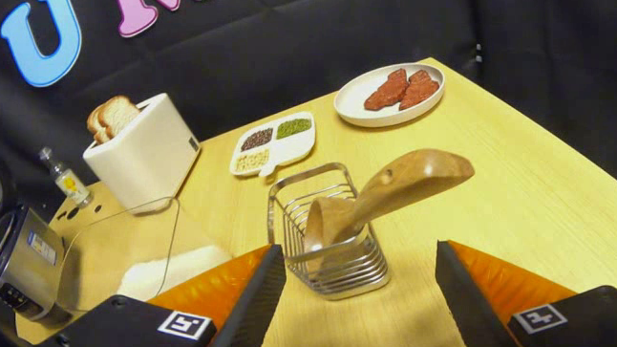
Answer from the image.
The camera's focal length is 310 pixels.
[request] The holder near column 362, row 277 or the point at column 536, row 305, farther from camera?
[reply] The holder near column 362, row 277.
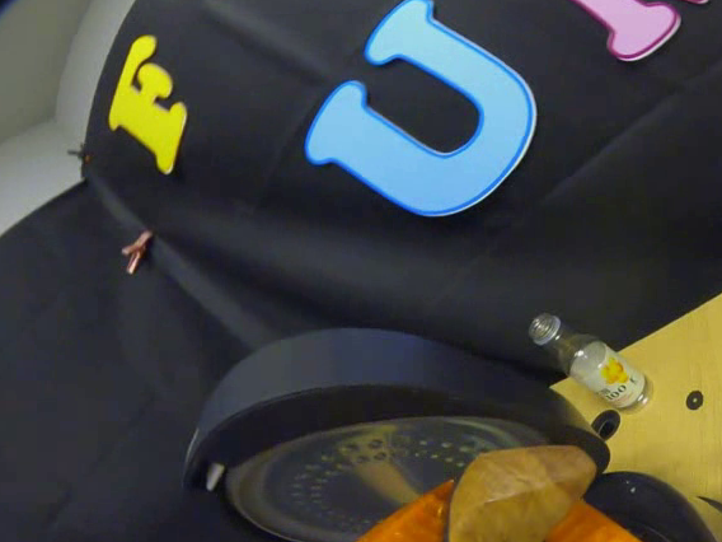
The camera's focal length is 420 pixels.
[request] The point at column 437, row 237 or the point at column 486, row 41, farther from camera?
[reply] The point at column 437, row 237.
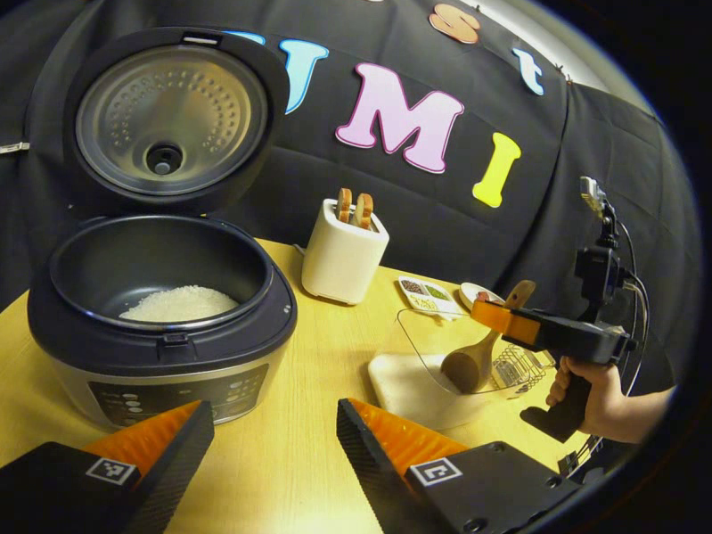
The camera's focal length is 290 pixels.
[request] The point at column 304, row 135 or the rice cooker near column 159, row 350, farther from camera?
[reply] The point at column 304, row 135.
